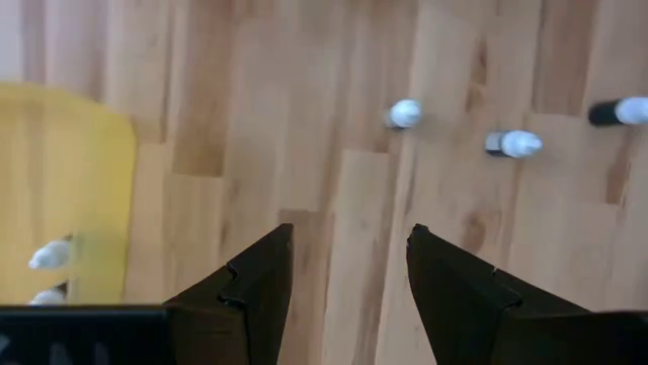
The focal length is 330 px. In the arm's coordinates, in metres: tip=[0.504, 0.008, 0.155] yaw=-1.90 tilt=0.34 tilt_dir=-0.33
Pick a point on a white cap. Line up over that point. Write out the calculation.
White cap: at (403, 118)
Spot straight below the gripper: (340, 208)
Offset right in the picture ≈ 0.039 m
Offset up in the picture ≈ 0.062 m
Picture right, in the arm's axes = (cos(yaw), sin(yaw)) = (cos(-1.90), sin(-1.90)) = (-0.323, -0.946)
Picture up, in the arm's axes = (-sin(yaw), cos(yaw)) = (0.946, -0.323)
Move = offset right × picture right + offset up × picture up = 0.039 × (-0.323, -0.946) + 0.062 × (0.946, -0.323) = (0.046, -0.057) m
New position = tip + move = (0.504, 0.008) + (0.046, -0.057) = (0.550, -0.049) m
Length of the move = √(0.046² + (-0.057)²) = 0.073 m
Already lined up (within 0.02 m)? 0.073 ≥ 0.02, so no
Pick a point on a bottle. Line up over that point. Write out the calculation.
Bottle: at (509, 143)
Spot straight below the gripper: (340, 208)
Offset right in the picture ≈ 0.112 m
Offset up in the picture ≈ 0.047 m
Picture right, in the arm's axes = (cos(yaw), sin(yaw)) = (cos(-1.90), sin(-1.90)) = (-0.323, -0.946)
Picture up, in the arm's axes = (-sin(yaw), cos(yaw)) = (0.946, -0.323)
Move = offset right × picture right + offset up × picture up = 0.112 × (-0.323, -0.946) + 0.047 × (0.946, -0.323) = (0.008, -0.121) m
New position = tip + move = (0.504, 0.008) + (0.008, -0.121) = (0.512, -0.113) m
Length of the move = √(0.008² + (-0.121)²) = 0.121 m
Already lined up (within 0.02 m)? 0.121 ≥ 0.02, so no
